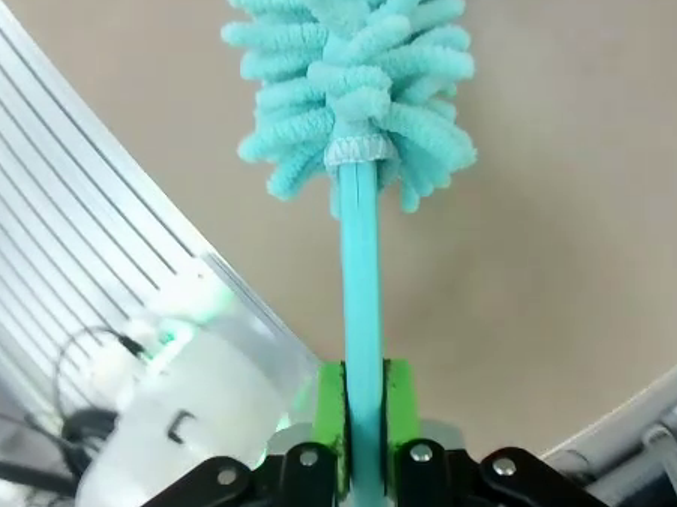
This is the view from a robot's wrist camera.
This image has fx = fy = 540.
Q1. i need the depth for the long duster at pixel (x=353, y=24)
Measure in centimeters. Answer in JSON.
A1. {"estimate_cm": 11.9}

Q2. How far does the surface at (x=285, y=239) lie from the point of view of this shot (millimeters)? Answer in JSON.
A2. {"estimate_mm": 359}

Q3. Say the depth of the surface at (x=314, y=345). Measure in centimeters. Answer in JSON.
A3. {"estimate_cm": 38.5}

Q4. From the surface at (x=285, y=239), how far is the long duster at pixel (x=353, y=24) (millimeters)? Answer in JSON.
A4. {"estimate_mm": 248}

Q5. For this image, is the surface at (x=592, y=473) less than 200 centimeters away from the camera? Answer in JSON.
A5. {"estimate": true}

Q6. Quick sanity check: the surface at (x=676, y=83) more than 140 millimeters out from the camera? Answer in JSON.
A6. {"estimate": true}

